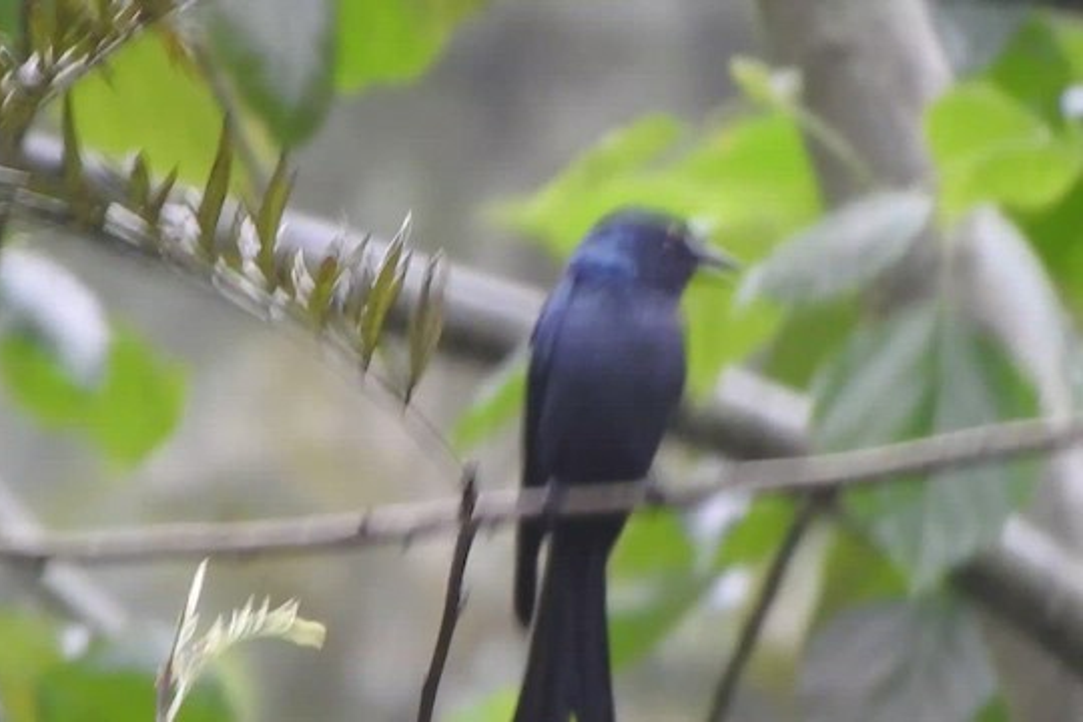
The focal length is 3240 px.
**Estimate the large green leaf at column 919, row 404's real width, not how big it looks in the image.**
Something like 7.1 cm.

